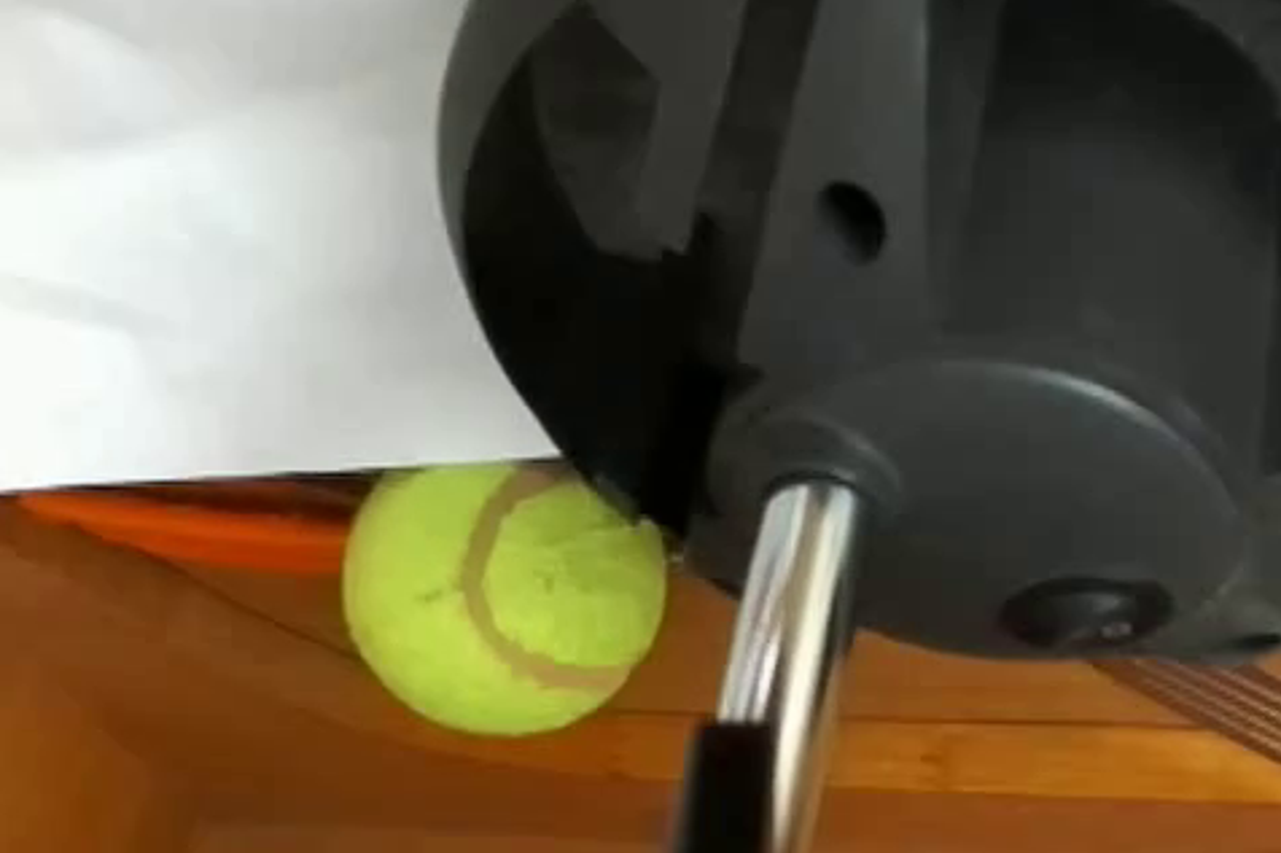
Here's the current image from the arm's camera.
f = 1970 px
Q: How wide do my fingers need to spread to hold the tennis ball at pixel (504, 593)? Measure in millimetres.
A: 63
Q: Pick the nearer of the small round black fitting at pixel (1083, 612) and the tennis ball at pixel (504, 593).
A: small round black fitting
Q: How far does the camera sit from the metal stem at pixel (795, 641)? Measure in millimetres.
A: 233
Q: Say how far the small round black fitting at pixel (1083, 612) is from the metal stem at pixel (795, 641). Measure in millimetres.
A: 42
